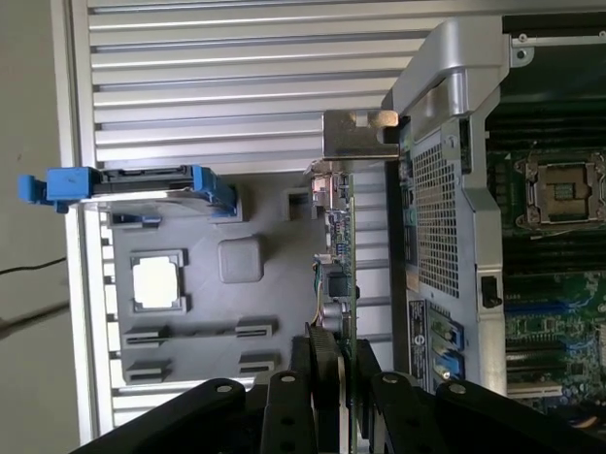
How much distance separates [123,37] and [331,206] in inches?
13.97

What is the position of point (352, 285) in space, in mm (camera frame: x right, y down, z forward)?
(19, 23, 149)

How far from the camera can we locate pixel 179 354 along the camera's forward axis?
0.392 metres

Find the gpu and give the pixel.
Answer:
(341,248)

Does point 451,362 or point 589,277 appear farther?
point 589,277

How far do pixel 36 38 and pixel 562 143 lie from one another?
1.498 metres

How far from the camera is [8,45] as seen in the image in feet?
4.028

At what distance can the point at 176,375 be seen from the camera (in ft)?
1.288

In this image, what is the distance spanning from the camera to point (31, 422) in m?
1.279

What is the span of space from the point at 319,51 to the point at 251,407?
1.242 ft

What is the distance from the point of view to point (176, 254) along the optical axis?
382 mm

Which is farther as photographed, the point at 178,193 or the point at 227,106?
the point at 227,106

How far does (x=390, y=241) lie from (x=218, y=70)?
0.820 ft

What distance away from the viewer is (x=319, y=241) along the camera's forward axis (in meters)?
0.395

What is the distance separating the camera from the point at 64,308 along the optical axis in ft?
2.128

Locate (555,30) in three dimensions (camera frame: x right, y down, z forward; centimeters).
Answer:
(15.4, -12.0, 23.3)

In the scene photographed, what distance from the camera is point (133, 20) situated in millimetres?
400

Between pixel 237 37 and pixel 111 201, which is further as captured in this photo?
pixel 237 37
